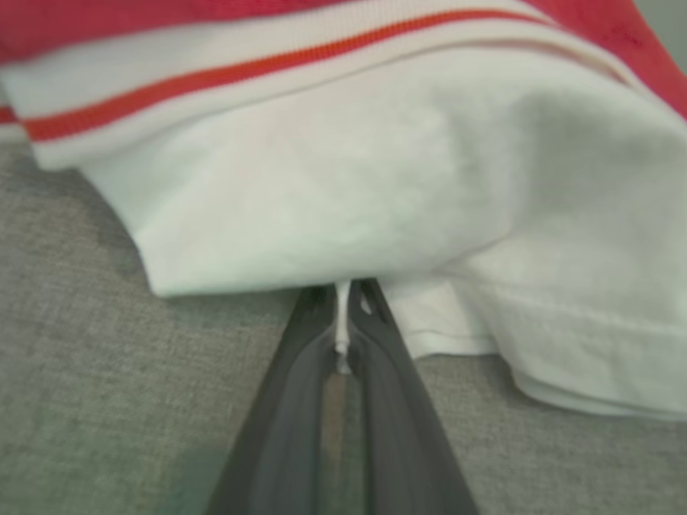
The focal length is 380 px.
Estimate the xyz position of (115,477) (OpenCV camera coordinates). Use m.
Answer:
(-0.043, 0.041, 0.067)

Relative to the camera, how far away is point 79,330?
75 millimetres

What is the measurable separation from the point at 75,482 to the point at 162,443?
16 mm

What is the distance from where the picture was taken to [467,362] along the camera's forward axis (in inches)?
3.70

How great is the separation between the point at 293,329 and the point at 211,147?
0.04 meters

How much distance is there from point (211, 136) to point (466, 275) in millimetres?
65

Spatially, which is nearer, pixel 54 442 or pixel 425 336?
pixel 54 442

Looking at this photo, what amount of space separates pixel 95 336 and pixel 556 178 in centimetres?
10.3

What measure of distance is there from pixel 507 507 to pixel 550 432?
2.1 centimetres

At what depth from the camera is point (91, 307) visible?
0.08 m

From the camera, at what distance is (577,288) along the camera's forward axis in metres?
0.08

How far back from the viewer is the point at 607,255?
7.8cm

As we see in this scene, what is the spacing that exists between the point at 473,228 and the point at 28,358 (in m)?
0.10

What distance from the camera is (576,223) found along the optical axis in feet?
0.26

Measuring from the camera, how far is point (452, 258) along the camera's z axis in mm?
85

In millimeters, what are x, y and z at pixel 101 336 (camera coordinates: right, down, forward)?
(-51, 17, 76)

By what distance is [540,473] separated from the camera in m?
0.09

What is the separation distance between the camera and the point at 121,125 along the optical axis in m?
0.07

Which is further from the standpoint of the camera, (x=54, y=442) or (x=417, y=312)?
(x=417, y=312)

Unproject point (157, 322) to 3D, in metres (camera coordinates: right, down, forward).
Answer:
(-0.041, 0.014, 0.080)
